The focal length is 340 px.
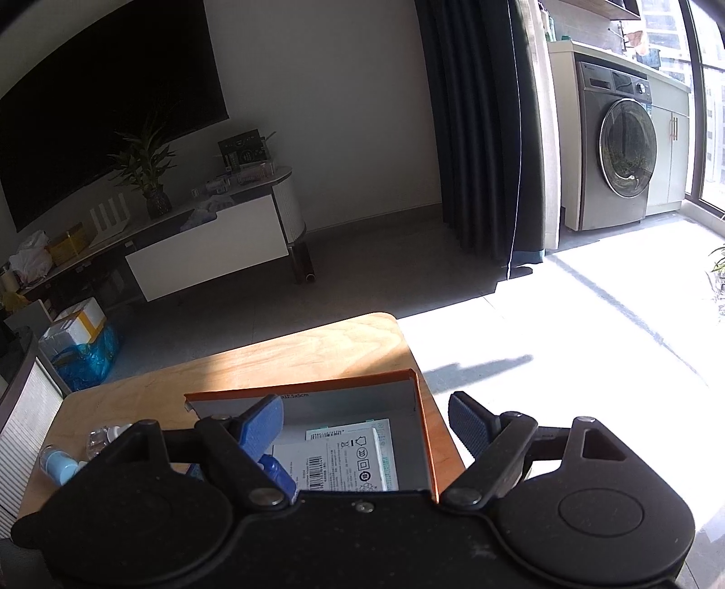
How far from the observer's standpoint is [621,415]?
0.616m

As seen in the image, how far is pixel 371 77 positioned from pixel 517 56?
2.192 ft

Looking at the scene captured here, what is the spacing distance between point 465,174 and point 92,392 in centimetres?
126.7

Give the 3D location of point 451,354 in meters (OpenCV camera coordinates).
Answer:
(0.234, 0.098, 0.892)

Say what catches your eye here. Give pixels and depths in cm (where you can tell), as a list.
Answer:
- clear bottle (102, 440)
- light blue bottle (59, 465)
- white packet (349, 453): 21.8 cm
- blue box (277, 474)

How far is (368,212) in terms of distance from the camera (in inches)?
61.22

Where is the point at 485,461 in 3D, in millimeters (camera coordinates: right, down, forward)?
(27, 32, 68)

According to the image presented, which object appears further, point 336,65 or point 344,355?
point 336,65

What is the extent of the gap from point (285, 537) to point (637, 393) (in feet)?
3.094

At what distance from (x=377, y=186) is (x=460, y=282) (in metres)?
0.645

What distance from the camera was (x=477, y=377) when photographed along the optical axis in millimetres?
808

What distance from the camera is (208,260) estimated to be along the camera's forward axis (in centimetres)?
107.4

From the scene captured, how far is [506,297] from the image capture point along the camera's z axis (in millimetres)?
1043

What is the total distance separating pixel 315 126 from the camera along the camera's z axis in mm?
1269

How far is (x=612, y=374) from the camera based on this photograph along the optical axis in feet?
2.329

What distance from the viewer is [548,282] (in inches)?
42.15

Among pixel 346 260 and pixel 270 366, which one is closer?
pixel 270 366

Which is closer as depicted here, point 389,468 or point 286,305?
point 389,468
